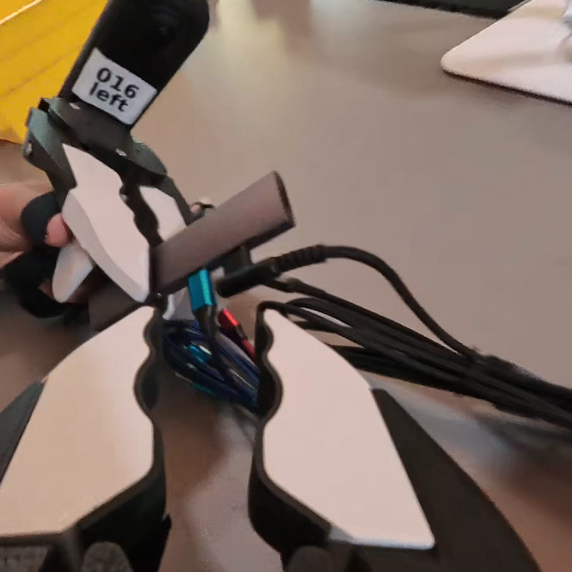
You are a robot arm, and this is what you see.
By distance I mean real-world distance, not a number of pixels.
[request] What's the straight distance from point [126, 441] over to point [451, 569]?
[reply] 5.7 centimetres
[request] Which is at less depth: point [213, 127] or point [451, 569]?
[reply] point [451, 569]
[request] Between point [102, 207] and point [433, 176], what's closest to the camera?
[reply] point [102, 207]
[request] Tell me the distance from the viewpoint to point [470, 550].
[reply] 6.4 centimetres
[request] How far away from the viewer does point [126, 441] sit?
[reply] 7.2 centimetres
